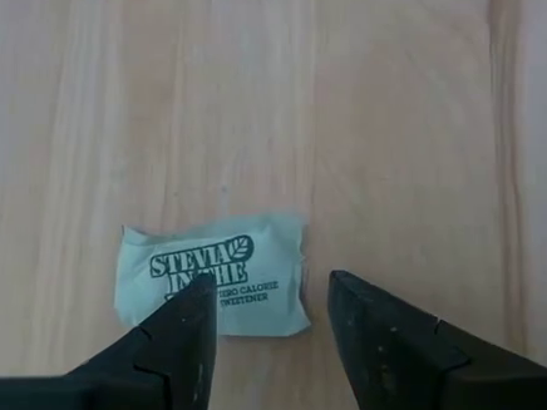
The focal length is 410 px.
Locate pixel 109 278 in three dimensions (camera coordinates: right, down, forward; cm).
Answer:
(-5.0, 2.3, 12.0)

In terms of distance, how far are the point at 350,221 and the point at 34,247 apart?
10.1 cm

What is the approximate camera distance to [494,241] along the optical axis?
0.103m

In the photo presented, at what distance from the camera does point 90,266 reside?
12.2 centimetres

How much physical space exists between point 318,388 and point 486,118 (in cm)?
8.0

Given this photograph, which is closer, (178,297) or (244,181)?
(178,297)

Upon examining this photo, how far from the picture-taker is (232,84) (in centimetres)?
12.3

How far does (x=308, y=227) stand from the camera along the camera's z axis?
0.366ft

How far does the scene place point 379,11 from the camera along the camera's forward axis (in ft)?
0.387

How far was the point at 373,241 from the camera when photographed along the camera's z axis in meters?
0.108

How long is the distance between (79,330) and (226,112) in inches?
3.17

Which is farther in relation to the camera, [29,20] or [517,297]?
[29,20]

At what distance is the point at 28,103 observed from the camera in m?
0.137

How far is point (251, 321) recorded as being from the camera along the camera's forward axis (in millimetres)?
108

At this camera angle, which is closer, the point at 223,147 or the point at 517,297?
the point at 517,297

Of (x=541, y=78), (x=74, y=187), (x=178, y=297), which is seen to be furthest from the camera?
(x=74, y=187)

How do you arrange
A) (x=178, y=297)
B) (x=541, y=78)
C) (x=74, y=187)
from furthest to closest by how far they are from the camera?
(x=74, y=187), (x=541, y=78), (x=178, y=297)

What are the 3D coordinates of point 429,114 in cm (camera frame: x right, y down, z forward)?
(4.0, -2.4, 11.1)

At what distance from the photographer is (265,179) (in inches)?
4.56

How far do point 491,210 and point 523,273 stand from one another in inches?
0.65

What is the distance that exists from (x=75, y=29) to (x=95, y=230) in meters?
0.073

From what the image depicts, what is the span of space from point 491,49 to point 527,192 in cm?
3.8

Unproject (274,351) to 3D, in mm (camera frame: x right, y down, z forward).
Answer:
(0, 39, 108)
